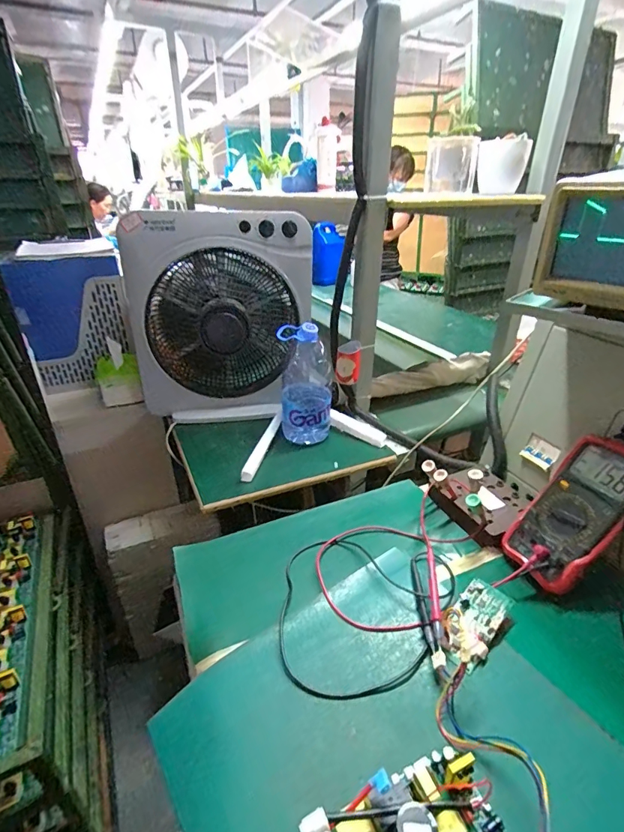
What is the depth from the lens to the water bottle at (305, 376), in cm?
85.2
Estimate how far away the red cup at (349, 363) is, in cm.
90.4
